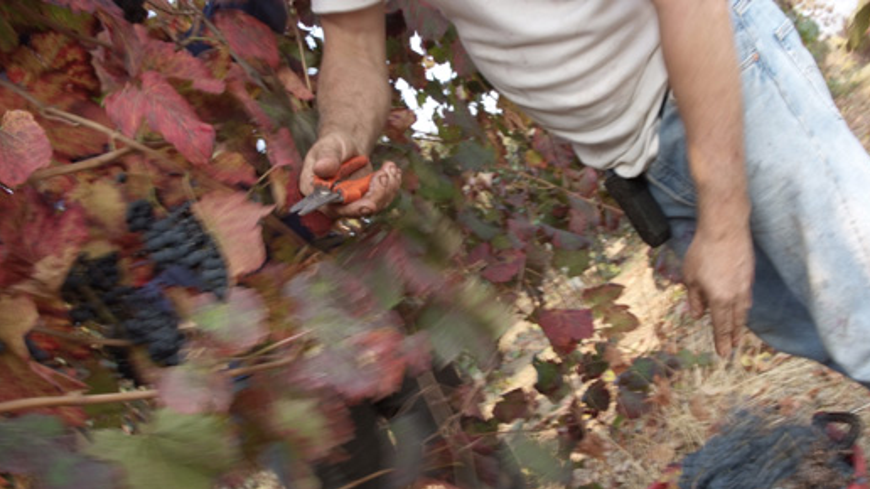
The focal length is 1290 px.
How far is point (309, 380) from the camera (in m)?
1.774
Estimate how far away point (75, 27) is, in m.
2.170
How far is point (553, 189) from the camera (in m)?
3.348
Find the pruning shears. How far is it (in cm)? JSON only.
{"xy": [336, 188], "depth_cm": 217.0}
